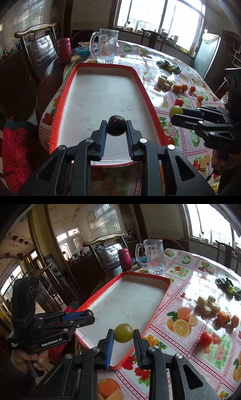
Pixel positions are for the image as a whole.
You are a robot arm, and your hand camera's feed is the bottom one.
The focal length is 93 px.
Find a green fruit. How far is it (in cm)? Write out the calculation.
Location: (123, 335)
Opposite edges: (123, 323), (123, 343)
Span in the image = 343 - 323 = 20 px
Physical span ~ 2.6 cm
Distance from the camera = focal length * physical span / span in the image = 93 * 2.6 / 20 = 12.1 cm
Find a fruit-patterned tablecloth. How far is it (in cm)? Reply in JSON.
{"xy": [196, 355], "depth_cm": 12.5}
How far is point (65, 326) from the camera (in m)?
0.124
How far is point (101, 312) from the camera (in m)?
0.276
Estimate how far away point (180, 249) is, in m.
1.138
